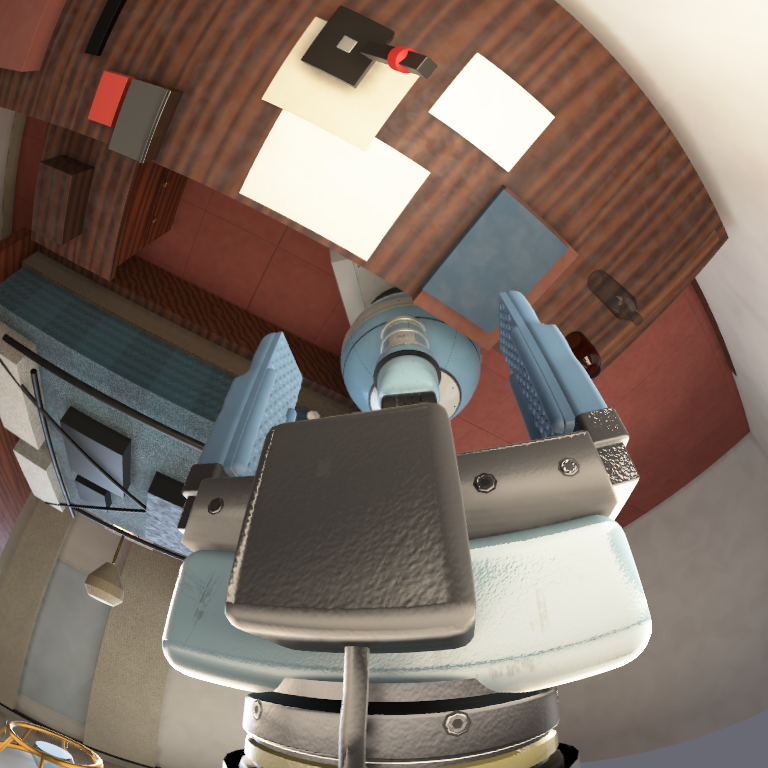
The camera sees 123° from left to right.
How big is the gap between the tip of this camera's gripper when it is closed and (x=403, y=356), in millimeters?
771

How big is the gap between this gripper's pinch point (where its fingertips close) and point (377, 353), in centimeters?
98.2

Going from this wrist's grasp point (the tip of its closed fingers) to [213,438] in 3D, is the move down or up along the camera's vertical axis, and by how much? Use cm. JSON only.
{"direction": "down", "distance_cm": 3.9}

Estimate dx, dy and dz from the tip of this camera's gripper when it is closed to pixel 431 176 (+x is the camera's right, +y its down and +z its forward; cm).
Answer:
(10.0, -43.3, 53.3)

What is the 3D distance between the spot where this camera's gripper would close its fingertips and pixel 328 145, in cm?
69.7

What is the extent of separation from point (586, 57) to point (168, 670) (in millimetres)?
4931

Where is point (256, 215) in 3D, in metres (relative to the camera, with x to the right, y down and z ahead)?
(-0.582, -0.769, 1.444)

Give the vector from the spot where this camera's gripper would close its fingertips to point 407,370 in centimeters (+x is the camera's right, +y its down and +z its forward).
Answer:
(5.5, -1.3, 73.9)

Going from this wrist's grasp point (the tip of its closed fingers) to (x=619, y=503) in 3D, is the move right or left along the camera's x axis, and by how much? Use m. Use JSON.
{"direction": "right", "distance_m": 0.056}

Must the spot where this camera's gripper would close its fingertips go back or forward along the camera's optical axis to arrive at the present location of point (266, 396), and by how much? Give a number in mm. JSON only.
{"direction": "back", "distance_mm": 33}

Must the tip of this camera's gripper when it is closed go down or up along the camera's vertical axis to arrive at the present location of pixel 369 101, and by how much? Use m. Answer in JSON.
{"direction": "up", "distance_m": 0.559}

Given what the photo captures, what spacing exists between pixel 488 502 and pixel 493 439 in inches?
98.77

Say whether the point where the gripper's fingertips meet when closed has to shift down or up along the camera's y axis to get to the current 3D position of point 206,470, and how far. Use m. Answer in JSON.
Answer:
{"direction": "down", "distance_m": 0.047}

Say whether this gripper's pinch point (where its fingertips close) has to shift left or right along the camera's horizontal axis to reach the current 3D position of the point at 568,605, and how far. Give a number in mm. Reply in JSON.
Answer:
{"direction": "right", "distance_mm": 25}

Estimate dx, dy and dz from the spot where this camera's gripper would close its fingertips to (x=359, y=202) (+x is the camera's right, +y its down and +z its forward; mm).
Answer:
(-59, -383, 571)

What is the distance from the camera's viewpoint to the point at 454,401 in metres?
1.184

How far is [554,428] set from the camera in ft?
0.288

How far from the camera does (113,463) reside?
4.283ft

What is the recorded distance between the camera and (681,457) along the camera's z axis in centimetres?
273.9

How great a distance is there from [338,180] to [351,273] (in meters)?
0.814
